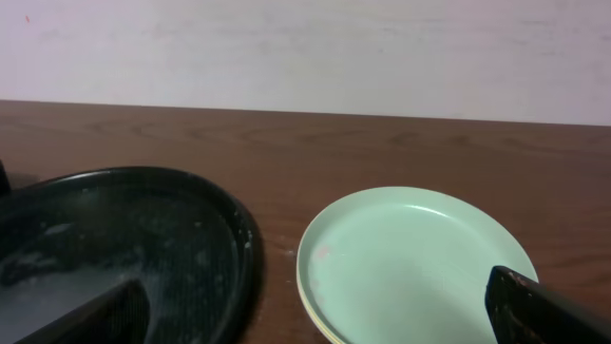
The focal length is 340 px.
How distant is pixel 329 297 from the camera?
275mm

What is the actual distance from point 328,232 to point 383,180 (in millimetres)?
135

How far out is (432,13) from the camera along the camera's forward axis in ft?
1.672

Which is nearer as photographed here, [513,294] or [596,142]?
[513,294]

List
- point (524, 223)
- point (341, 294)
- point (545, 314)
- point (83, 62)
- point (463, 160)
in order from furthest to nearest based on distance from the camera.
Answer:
point (83, 62), point (463, 160), point (524, 223), point (341, 294), point (545, 314)

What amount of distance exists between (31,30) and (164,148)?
40.7 cm

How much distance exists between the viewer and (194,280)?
0.987ft

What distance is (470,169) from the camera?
44.4cm

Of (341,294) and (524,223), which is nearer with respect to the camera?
(341,294)

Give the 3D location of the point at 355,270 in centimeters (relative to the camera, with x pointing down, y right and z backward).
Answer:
(8.6, 4.3, -29.9)

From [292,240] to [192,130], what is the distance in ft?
1.078

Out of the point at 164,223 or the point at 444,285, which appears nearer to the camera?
the point at 444,285

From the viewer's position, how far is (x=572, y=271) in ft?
0.966

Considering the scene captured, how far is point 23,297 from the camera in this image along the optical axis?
0.294 meters

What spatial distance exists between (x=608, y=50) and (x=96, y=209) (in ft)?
2.352

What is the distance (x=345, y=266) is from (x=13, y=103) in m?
0.828

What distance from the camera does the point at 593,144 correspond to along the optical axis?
489 millimetres

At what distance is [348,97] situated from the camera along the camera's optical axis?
597 mm

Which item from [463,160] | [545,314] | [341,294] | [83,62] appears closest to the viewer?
[545,314]

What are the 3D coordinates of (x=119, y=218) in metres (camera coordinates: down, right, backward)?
(0.052, -0.206, -0.378)

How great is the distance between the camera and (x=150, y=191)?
1.376 feet

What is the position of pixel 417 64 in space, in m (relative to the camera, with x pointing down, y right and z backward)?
(-0.172, 0.180, -0.549)

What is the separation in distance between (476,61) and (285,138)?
1.052 ft
